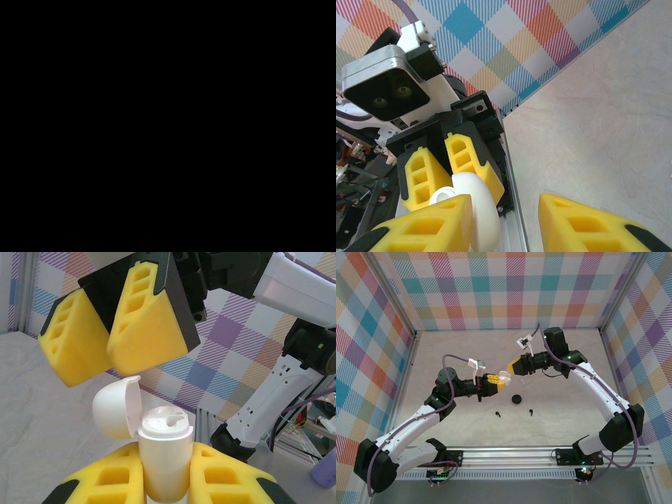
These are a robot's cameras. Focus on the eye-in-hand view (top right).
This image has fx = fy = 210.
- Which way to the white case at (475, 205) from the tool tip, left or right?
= left
